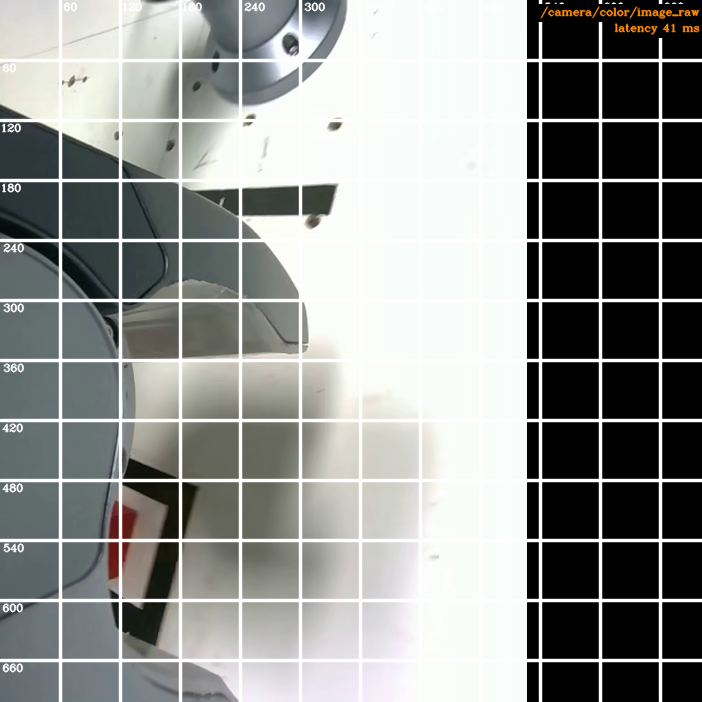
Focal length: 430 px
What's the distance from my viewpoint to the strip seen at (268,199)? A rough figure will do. 27 cm
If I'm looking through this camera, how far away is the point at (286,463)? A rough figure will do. 23 cm
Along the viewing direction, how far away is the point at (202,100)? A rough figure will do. 32 cm
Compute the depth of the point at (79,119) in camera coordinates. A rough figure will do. 40 cm
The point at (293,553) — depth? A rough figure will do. 22 cm
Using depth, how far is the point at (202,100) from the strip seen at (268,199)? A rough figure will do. 12 cm
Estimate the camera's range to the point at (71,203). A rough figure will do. 6 cm
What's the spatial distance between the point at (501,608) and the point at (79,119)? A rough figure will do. 47 cm
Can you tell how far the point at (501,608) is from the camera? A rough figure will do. 17 cm
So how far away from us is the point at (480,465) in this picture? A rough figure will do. 19 cm
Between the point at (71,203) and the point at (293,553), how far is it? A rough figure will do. 20 cm
